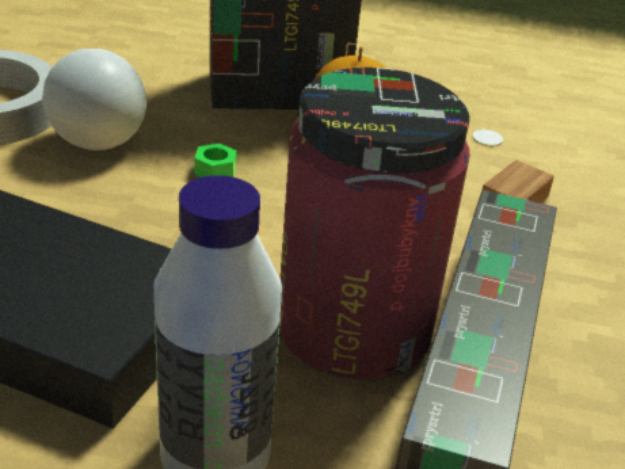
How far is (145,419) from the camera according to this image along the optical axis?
0.427 m

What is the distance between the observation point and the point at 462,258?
48.3 centimetres

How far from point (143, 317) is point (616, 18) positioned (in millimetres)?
674

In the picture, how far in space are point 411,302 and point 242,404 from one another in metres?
0.105

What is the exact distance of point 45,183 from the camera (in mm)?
585

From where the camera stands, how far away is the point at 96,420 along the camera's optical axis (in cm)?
42.2

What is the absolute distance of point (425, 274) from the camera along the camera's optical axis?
1.388 ft

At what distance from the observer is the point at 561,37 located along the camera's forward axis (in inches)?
33.97

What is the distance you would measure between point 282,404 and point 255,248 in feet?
0.412

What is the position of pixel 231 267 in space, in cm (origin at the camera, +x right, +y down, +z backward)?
(-3.0, 1.2, -33.5)

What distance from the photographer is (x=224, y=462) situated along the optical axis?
1.258ft

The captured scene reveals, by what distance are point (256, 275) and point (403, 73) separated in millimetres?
147

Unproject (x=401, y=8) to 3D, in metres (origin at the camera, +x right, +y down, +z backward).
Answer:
(0.088, -0.221, -0.887)

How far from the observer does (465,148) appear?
416mm

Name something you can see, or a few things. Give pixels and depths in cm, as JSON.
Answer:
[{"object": "ball", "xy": [94, 99], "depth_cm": 57.9}, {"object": "box", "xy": [44, 304], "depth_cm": 44.1}, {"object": "nut", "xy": [214, 160], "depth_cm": 61.7}]
